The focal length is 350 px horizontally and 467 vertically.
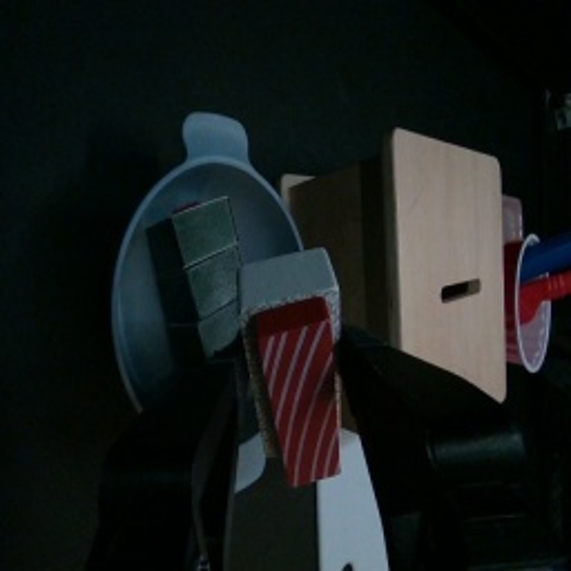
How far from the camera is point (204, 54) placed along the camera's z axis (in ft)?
0.777

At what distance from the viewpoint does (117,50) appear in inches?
8.07

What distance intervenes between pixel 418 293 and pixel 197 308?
4.91 inches

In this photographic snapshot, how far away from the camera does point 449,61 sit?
425 mm

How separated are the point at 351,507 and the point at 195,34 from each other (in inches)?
12.11

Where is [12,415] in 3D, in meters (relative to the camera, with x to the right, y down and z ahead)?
(-0.141, 0.049, 0.178)

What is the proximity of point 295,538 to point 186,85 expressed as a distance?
0.264 m

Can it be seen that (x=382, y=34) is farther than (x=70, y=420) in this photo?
Yes

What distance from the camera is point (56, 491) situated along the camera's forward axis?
18.9 cm

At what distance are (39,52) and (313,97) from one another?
191mm

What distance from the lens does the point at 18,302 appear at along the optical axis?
0.587 feet

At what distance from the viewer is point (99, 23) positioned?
0.200 meters

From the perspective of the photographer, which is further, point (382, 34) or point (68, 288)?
point (382, 34)

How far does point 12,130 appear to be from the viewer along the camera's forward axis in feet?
0.581

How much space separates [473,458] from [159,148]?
0.693 ft

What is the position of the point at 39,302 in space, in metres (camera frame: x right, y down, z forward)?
(-0.131, 0.006, 0.184)

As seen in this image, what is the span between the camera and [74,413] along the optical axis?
7.62 inches

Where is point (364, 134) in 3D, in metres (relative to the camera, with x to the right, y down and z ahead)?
(0.074, -0.109, 0.331)

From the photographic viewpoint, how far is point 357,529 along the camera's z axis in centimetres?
31.2

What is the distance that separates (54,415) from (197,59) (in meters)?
0.186
